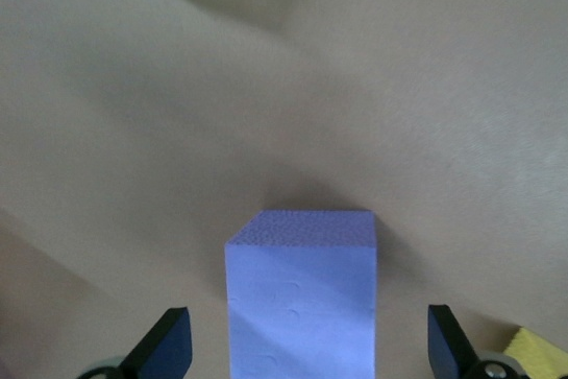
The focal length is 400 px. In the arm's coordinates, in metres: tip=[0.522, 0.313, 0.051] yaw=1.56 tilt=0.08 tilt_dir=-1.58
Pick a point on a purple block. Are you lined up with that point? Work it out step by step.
Purple block: at (302, 266)
Where the gripper would land: (309, 313)
Error right in the picture ≈ -0.001 m
Error up in the picture ≈ 0.023 m
Picture right, in the arm's axes = (cos(yaw), sin(yaw)) = (cos(1.56), sin(1.56)) = (0.011, 1.000)
Picture up, in the arm's axes = (-sin(yaw), cos(yaw)) = (-1.000, 0.011)
Move = error right * picture right + error up * picture up = -0.001 * (0.011, 1.000) + 0.023 * (-1.000, 0.011) = (-0.023, -0.001) m
Target = tip + move = (0.522, 0.313) + (-0.023, -0.001) = (0.499, 0.312) m
Distance to move = sqrt((-0.023)^2 + (-0.001)^2) = 0.023 m
Lined up (within 0.02 m)? 0.023 >= 0.02, so no
